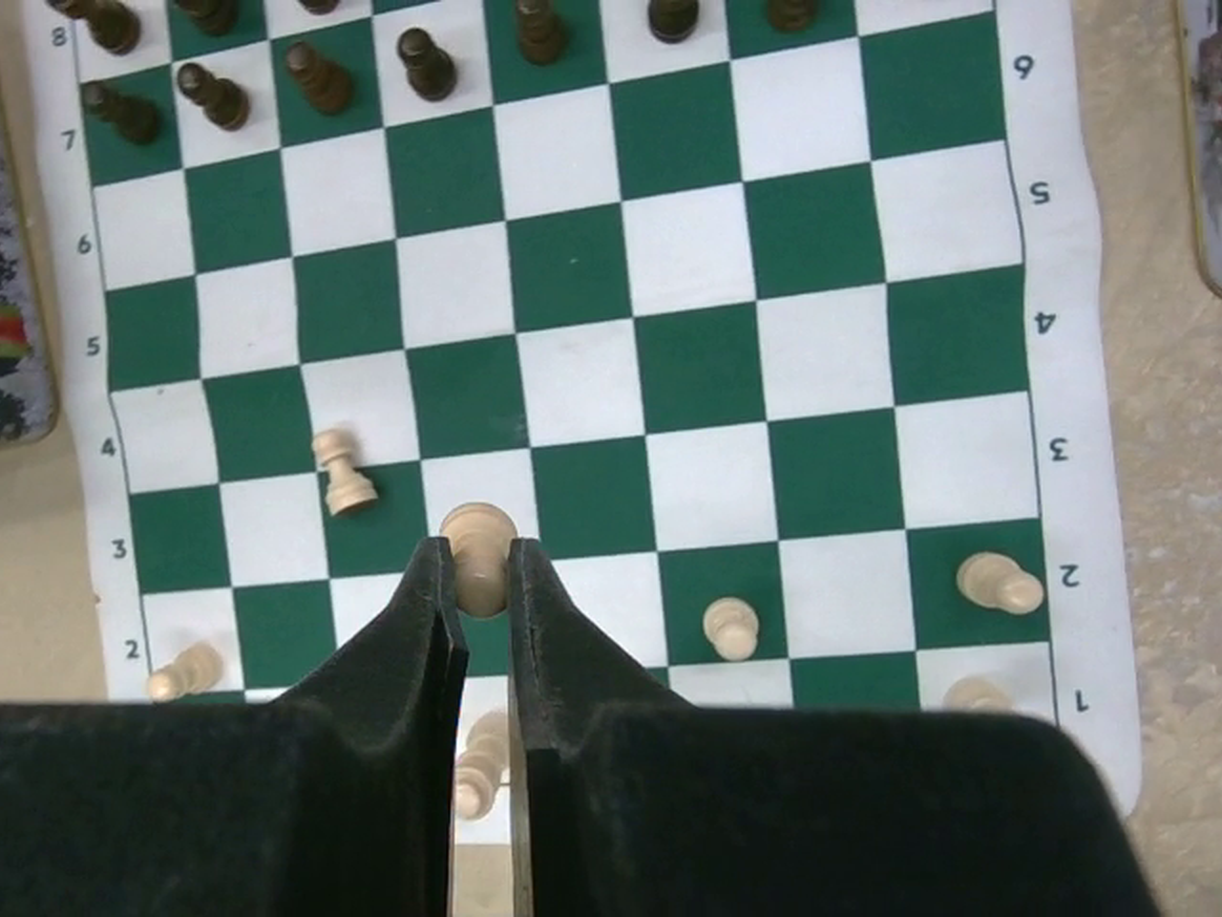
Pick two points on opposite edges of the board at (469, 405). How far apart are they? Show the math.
Real size ≈ 33.6 cm
Edge pixels: (67, 405), (1106, 405)
Size in pixels = 1106 - 67 = 1039 px
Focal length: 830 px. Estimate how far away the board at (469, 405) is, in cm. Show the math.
Distance = focal length * real size / size in pixels = 830 * 33.6 / 1039 = 26.8 cm
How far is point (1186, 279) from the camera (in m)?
0.230
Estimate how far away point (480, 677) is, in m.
0.277
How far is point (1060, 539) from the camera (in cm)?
23.9
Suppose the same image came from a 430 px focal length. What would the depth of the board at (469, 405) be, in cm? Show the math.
Distance = focal length * real size / size in pixels = 430 * 33.6 / 1039 = 13.9 cm
